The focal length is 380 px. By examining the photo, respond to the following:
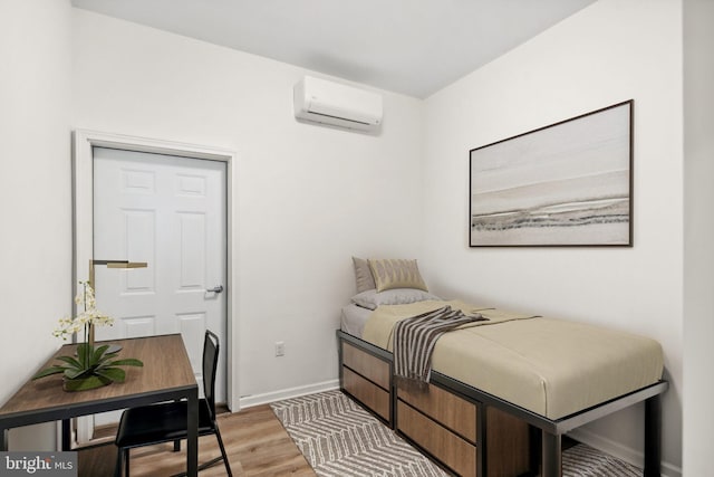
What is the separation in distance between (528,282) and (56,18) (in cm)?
340

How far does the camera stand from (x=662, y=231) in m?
2.08

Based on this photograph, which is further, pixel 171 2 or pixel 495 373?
pixel 171 2

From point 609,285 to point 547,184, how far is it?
0.78m

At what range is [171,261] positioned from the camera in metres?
2.82

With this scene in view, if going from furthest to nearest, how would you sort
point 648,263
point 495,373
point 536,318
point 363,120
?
point 363,120 > point 536,318 > point 648,263 > point 495,373

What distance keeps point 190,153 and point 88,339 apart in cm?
154

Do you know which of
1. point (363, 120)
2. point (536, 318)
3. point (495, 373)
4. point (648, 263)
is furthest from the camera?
point (363, 120)

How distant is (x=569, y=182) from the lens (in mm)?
2527

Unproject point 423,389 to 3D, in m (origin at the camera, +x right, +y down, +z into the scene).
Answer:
(0.39, 0.89, 2.22)

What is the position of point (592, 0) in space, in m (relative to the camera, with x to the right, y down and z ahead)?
(1.48, -1.49, 2.38)

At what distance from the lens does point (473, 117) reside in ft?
10.9

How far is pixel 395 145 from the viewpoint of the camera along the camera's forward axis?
3748mm

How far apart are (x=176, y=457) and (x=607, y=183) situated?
3.07m

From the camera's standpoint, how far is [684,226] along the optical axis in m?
0.55

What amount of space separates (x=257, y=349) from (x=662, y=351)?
2.65 metres

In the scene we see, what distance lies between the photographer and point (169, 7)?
8.08 ft

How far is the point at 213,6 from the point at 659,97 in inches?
107

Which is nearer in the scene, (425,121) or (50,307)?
(50,307)

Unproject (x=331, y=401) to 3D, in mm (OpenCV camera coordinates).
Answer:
(-203, 1319, 3062)

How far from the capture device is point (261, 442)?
7.94 ft

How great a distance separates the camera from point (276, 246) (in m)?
3.10

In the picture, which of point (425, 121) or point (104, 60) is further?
point (425, 121)
